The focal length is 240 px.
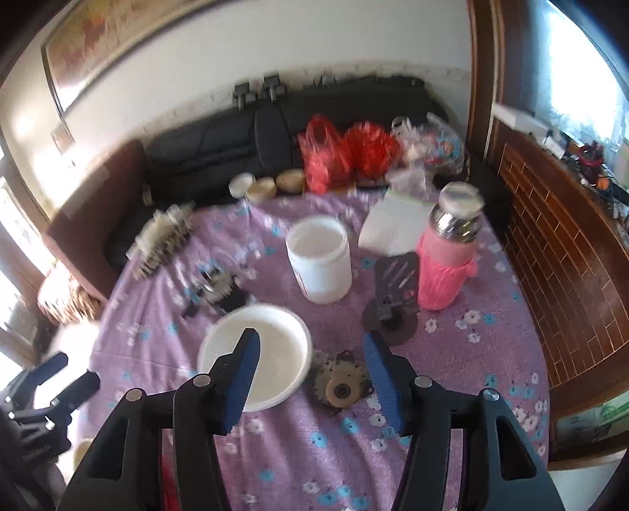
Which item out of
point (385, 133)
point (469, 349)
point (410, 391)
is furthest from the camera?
point (385, 133)

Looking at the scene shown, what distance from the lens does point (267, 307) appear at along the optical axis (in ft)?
1.083

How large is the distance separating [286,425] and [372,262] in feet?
0.953

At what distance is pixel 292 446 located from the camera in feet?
0.820

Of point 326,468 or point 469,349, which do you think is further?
point 469,349

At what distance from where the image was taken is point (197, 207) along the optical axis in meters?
1.334

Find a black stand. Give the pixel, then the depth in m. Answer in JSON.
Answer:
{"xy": [393, 295], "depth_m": 0.282}

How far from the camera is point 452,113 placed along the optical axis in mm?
1075

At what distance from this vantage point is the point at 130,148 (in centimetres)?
117.7

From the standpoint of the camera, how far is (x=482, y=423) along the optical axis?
0.051 meters

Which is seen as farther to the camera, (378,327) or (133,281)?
(133,281)

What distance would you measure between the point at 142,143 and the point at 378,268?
1918 millimetres

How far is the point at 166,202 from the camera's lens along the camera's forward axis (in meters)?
1.310

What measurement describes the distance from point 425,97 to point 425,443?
4.635 ft

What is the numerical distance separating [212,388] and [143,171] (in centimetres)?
184.0

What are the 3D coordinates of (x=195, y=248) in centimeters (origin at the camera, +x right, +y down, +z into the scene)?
(-26.4, -5.4, 50.8)

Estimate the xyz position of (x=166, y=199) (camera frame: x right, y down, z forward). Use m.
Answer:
(-0.930, -0.464, 1.303)

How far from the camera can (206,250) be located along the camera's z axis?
49.8 cm
